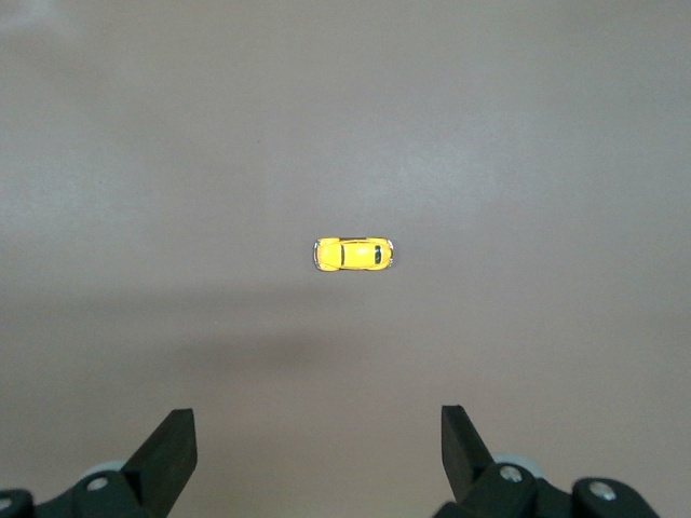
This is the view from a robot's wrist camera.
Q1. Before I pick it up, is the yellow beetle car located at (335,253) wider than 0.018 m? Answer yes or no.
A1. yes

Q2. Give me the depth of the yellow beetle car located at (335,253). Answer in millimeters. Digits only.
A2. 587

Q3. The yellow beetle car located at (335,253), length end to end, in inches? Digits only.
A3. 4.3

